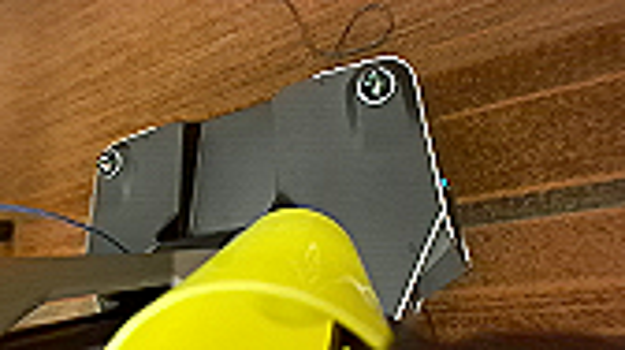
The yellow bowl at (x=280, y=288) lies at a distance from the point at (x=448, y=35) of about 681 millimeters.
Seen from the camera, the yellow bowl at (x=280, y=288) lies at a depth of 93 millimeters.
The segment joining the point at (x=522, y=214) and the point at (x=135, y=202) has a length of 679 millimeters.
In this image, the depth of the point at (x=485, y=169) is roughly 560 millimeters.
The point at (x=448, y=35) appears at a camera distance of 642 millimeters.
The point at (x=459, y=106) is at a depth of 590 millimeters.
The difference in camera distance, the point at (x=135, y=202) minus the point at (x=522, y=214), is 85 millimeters.
